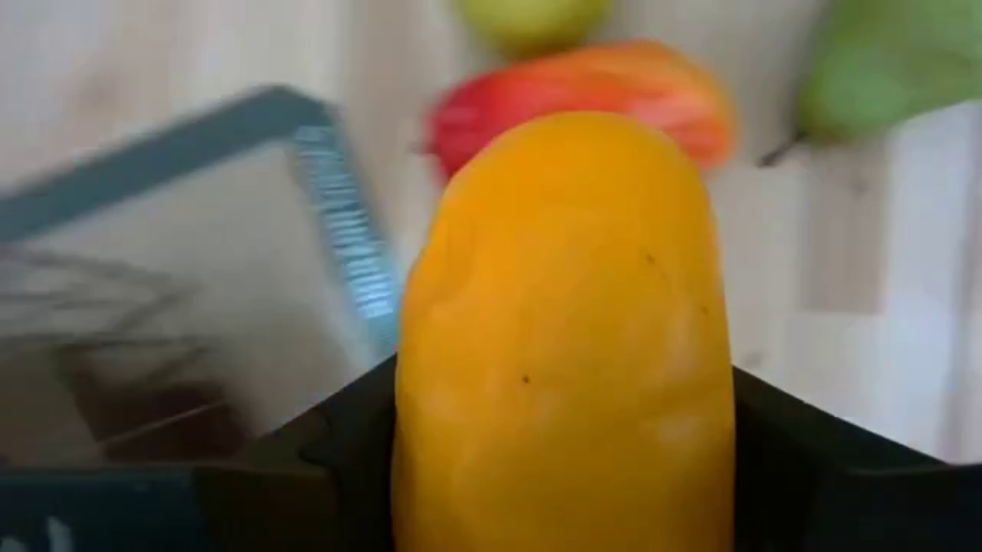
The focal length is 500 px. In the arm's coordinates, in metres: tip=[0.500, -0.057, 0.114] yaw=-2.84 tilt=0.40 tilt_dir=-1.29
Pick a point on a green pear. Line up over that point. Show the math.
Green pear: pixel (530, 28)
Where the gripper would land: (541, 367)
Offset right in the image ≈ 0.004 m
Offset up in the image ≈ 0.116 m
Image right, in the arm's axes = (cos(yaw), sin(yaw)) = (cos(-2.84), sin(-2.84)) = (-0.955, -0.297)
Image up, in the arm's axes = (-sin(yaw), cos(yaw)) = (0.297, -0.955)
Move = offset right × image right + offset up × image up = 0.004 × (-0.955, -0.297) + 0.116 × (0.297, -0.955) = (0.031, -0.112) m
Target = tip + move = (0.500, -0.057) + (0.031, -0.112) = (0.531, -0.169) m
Length of the move = √(0.031² + (-0.112)²) = 0.116 m
Lined up already (within 0.02 m)? 0.116 ≥ 0.02, so no
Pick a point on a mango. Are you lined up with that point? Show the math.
Mango: pixel (563, 451)
Where the gripper would land: (541, 367)
Offset right in the image ≈ -0.001 m
Offset up in the image ≈ -0.006 m
Image right, in the arm's axes = (cos(yaw), sin(yaw)) = (cos(-2.84), sin(-2.84)) = (-0.955, -0.297)
Image up, in the arm's axes = (-sin(yaw), cos(yaw)) = (0.297, -0.955)
Move = offset right × image right + offset up × image up = -0.001 × (-0.955, -0.297) + (-0.006) × (0.297, -0.955) = (-0.001, 0.006) m
Target = tip + move = (0.500, -0.057) + (-0.001, 0.006) = (0.499, -0.051) m
Length of the move = √((-0.001)² + 0.006²) = 0.006 m
Lined up (within 0.02 m)? 0.006 < 0.02, so yes
